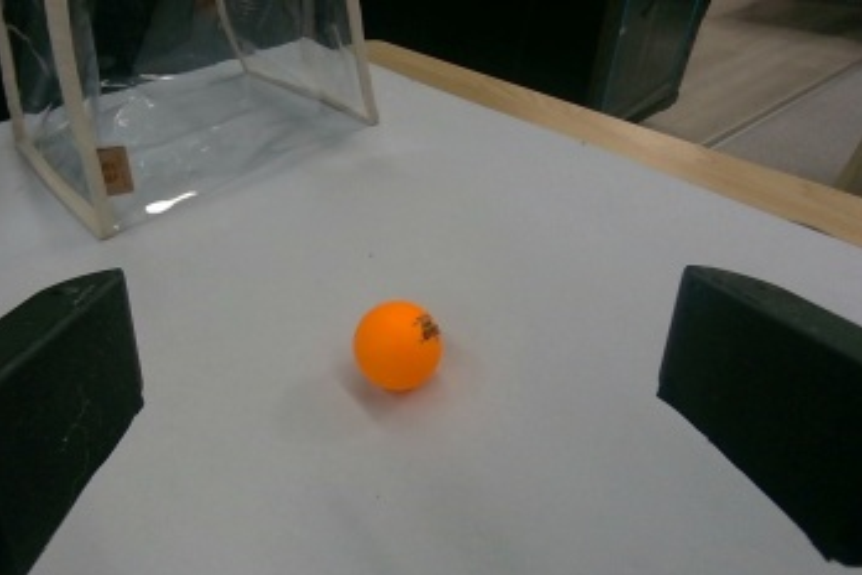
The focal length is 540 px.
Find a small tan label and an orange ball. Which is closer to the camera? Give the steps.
Small tan label: at (112, 154), depth: about 34.1 cm
Orange ball: at (395, 335), depth: about 22.9 cm
Depths: 22.9 < 34.1
Answer: orange ball
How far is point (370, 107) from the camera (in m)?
0.46
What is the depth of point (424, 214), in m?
0.36
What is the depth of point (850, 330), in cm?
6.7
